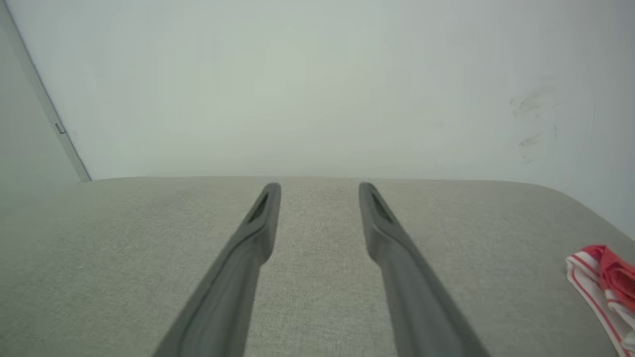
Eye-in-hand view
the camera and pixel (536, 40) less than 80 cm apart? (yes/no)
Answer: yes
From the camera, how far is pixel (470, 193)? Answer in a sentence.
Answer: From where the picture was taken, pixel (470, 193) is about 41.2 cm away.
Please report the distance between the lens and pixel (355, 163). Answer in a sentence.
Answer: Pixel (355, 163) is at a depth of 66.7 cm.
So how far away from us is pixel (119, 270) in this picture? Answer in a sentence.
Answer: The z-distance from the camera to pixel (119, 270) is 28.8 cm.
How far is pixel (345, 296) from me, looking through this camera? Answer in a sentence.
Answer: The depth of pixel (345, 296) is 23.8 cm.
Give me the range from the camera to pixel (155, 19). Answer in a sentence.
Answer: The depth of pixel (155, 19) is 60.5 cm.
